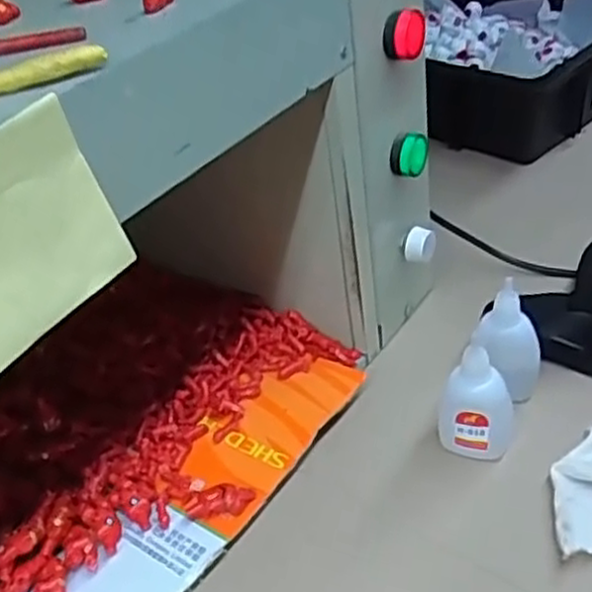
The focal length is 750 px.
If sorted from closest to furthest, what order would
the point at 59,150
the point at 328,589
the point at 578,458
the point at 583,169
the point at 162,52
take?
1. the point at 59,150
2. the point at 162,52
3. the point at 328,589
4. the point at 578,458
5. the point at 583,169

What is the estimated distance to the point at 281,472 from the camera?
470 mm

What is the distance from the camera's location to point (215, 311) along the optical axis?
0.585 metres

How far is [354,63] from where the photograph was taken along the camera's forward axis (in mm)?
440

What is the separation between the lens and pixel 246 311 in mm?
575

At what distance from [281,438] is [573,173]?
472 mm

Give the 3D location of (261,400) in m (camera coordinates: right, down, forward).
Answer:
(-0.024, 0.073, 0.518)

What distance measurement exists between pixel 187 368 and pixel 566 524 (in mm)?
267

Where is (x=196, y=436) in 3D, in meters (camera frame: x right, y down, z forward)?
(-0.067, 0.095, 0.498)

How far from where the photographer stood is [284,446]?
48.4 centimetres

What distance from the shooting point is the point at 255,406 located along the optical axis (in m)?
0.514

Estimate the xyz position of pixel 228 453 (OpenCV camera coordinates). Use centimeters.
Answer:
(-4.5, 10.4, 48.5)

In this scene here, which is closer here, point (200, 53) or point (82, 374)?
point (200, 53)

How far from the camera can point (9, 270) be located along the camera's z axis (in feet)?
0.919

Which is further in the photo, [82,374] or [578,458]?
[82,374]

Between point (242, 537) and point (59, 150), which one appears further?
point (242, 537)

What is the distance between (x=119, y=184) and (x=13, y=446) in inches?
9.61

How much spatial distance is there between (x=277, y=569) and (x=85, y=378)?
206mm

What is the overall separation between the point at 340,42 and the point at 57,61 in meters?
0.180

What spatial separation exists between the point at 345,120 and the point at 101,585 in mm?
306

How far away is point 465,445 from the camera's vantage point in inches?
18.49

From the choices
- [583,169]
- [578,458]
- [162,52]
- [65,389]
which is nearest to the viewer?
[162,52]

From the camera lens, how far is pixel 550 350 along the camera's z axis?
53.0 cm
